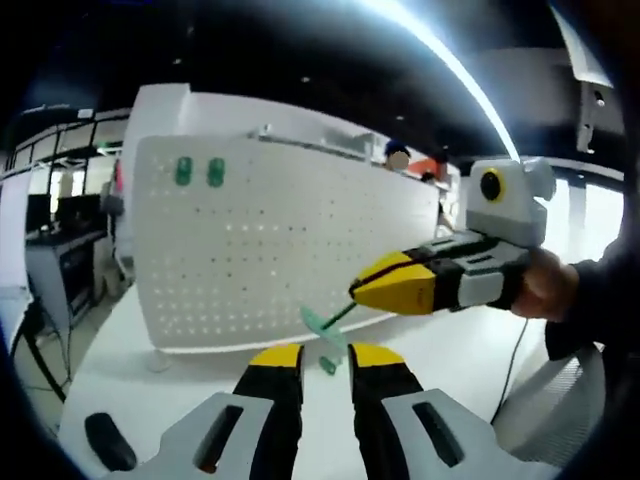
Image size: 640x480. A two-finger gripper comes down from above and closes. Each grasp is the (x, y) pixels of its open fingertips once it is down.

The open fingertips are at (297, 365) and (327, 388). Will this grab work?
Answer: No

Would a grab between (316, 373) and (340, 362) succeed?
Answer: Yes

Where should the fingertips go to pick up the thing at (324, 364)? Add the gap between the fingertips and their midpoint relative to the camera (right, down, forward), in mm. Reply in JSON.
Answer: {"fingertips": [[312, 357], [342, 376]], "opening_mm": 71, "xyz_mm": [7, 213, 327]}

